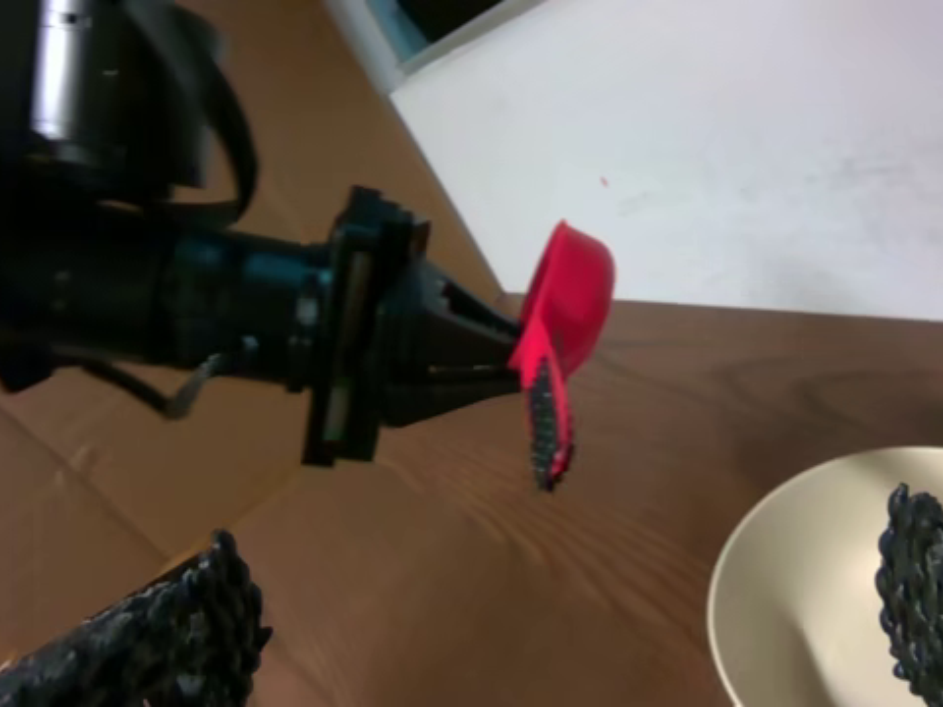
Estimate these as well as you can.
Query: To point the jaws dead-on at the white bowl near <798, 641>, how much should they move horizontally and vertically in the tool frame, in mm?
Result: 128 mm right; 199 mm down
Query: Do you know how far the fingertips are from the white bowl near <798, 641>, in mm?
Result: 287 mm
